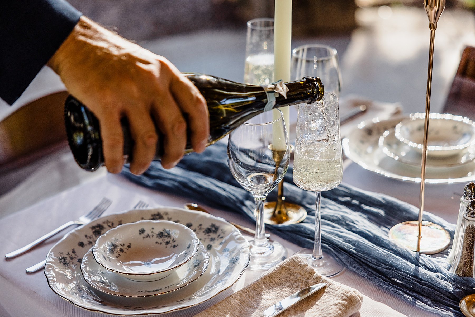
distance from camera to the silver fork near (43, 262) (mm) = 891
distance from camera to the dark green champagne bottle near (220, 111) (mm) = 855
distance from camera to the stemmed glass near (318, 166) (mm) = 847
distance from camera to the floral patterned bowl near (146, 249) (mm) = 874
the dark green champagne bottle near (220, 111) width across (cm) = 9
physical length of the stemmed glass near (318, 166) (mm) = 208
